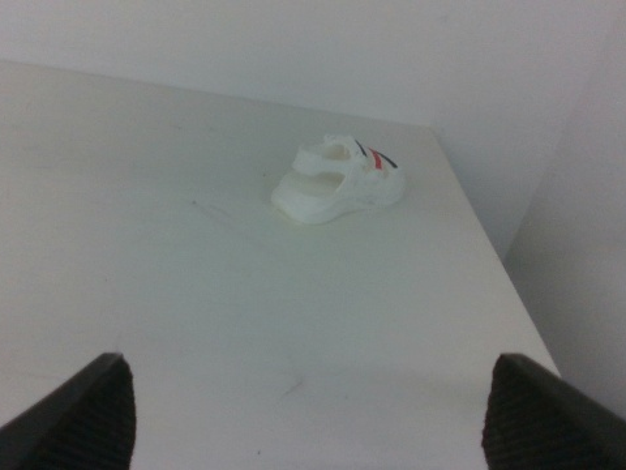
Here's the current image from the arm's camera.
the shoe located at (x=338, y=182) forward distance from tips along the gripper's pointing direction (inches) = 14.3
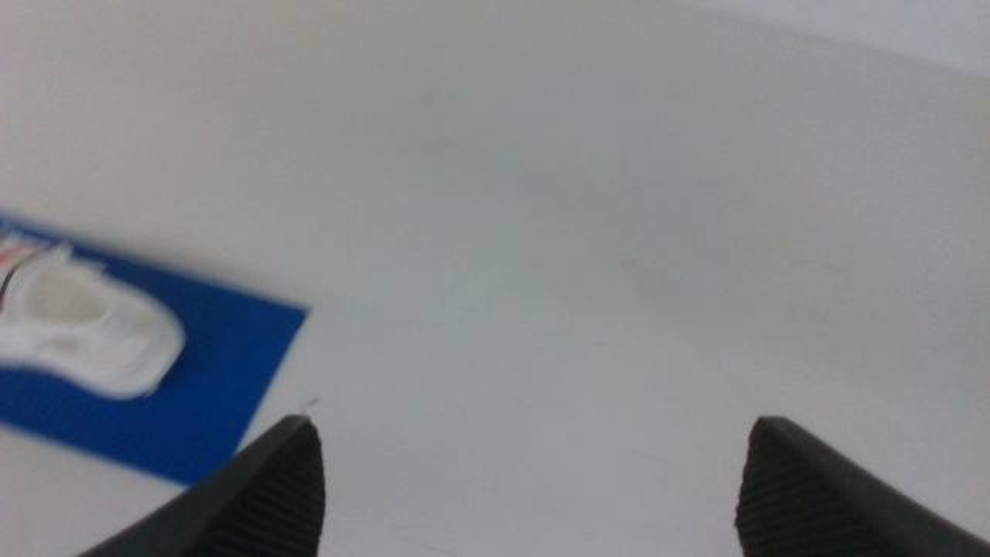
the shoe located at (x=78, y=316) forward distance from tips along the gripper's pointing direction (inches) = 8.3
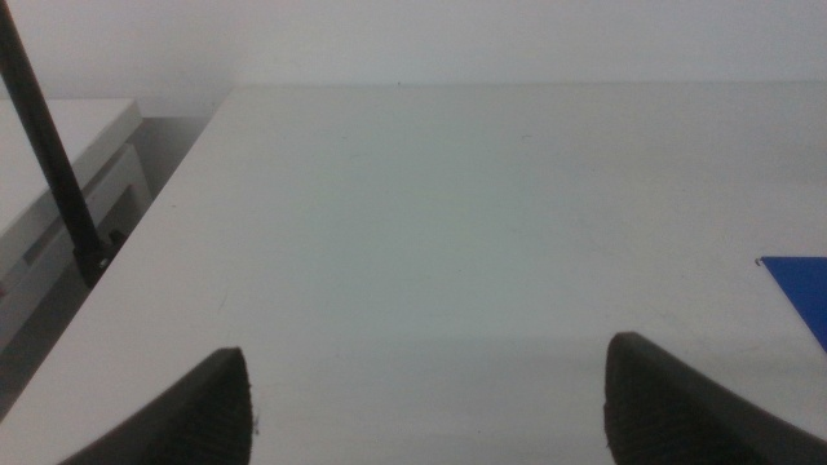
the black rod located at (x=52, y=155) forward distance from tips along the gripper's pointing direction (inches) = 11.6
